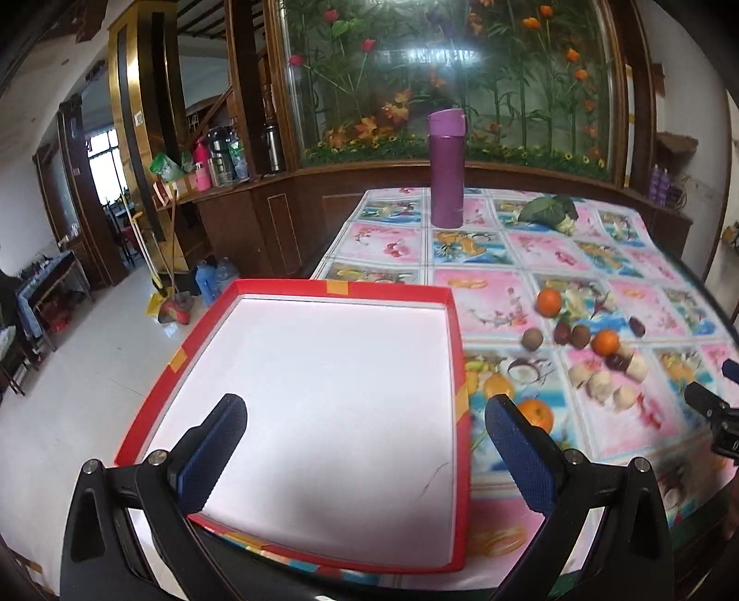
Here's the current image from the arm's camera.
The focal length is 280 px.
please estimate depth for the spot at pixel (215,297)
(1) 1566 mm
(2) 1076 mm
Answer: 1
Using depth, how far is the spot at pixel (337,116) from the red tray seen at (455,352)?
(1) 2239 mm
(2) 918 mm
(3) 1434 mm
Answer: 3
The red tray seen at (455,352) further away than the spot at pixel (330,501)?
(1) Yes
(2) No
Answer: 1
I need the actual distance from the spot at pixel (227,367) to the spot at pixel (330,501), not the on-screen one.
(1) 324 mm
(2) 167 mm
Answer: 2
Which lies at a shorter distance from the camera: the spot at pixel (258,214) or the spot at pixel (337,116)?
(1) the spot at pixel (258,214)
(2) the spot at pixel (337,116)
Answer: 2
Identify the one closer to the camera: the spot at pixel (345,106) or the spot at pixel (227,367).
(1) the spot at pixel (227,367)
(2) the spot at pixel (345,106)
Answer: 1
